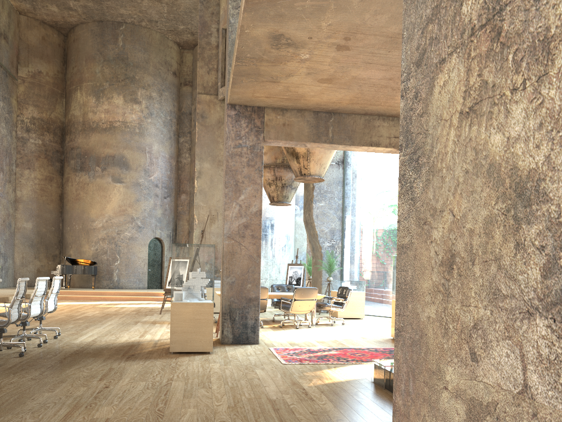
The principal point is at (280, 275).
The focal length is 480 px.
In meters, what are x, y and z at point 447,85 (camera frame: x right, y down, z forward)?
(0.35, -0.41, 1.03)

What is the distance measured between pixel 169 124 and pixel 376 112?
15816 millimetres

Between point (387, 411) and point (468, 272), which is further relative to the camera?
point (387, 411)

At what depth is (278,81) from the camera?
677 cm

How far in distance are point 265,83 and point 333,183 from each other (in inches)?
315

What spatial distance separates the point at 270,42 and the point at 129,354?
14.4ft

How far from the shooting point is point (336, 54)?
5.90m

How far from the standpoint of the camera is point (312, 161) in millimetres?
12325

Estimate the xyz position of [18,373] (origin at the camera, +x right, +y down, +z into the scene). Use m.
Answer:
(-2.87, 1.06, 5.28)

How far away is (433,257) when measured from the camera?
107cm

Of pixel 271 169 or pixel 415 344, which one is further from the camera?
pixel 271 169

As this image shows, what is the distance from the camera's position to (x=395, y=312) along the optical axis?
1.27m

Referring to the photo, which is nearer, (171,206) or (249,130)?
(249,130)

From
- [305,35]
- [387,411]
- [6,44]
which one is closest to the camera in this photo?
[387,411]

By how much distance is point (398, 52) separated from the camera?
5803 millimetres

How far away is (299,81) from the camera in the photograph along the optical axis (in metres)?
6.76

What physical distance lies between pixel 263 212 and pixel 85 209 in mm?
7554

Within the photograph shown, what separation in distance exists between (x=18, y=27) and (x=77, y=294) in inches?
452

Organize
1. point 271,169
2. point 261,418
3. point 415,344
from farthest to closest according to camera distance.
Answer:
point 271,169 → point 261,418 → point 415,344

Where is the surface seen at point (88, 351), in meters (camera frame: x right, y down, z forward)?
(-2.71, 1.06, 6.79)

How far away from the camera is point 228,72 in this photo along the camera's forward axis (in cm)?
773

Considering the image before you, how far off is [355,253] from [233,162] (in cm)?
2242

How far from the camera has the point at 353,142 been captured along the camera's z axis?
807 cm
